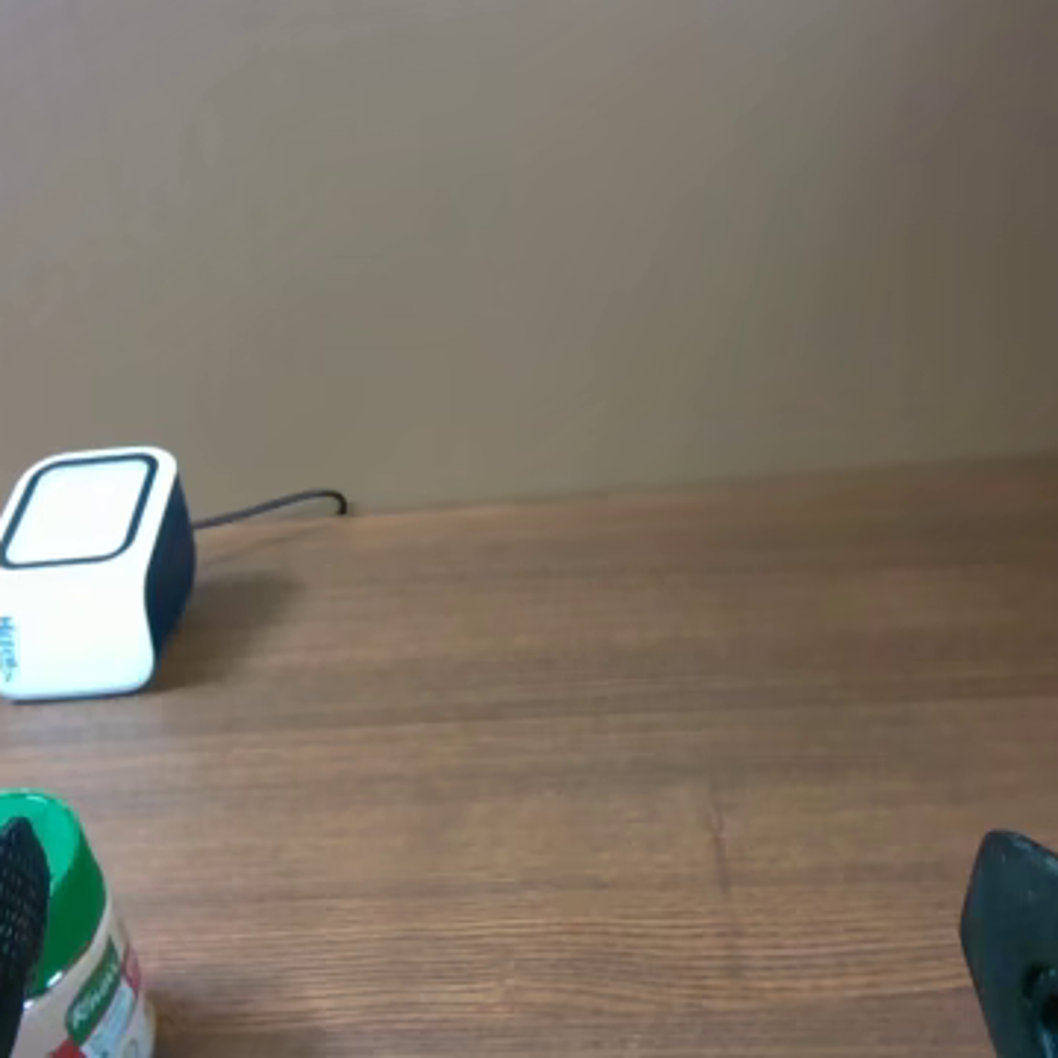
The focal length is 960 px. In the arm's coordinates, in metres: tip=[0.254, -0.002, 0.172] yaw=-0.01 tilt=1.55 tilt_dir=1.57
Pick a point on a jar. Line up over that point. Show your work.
Jar: at (86, 1003)
Where the gripper would land: below the image
Gap right in the image: about -0.123 m
Gap up in the image: about 0.098 m
Image right, in the arm's axes = (cos(yaw), sin(yaw)) = (cos(-0.01), sin(-0.01)) = (1.000, -0.010)
Image up, in the arm's axes = (-sin(yaw), cos(yaw)) = (0.010, 1.000)
Move = gap right * image right + gap up * image up = -0.123 * (1.000, -0.010) + 0.098 * (0.010, 1.000) = (-0.122, 0.099) m
Goal = tip + move = (0.254, -0.002) + (-0.122, 0.099) = (0.132, 0.097) m
Distance to move = sqrt((-0.122)^2 + 0.099^2) = 0.157 m
Lined up before the move (within 0.02 m)? 0.157 >= 0.02, so no
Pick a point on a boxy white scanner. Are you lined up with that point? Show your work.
Boxy white scanner: at (80, 586)
Where the gripper would land: below the image
Gap right in the image: about -0.219 m
Gap up in the image: about 0.325 m
Image right, in the arm's axes = (cos(yaw), sin(yaw)) = (cos(-0.01), sin(-0.01)) = (1.000, -0.010)
Image up, in the arm's axes = (-sin(yaw), cos(yaw)) = (0.010, 1.000)
Move = gap right * image right + gap up * image up = -0.219 * (1.000, -0.010) + 0.325 * (0.010, 1.000) = (-0.216, 0.327) m
Goal = tip + move = (0.254, -0.002) + (-0.216, 0.327) = (0.038, 0.325) m
Distance to move = sqrt((-0.216)^2 + 0.327^2) = 0.392 m
Lined up (within 0.02 m)? 0.392 >= 0.02, so no
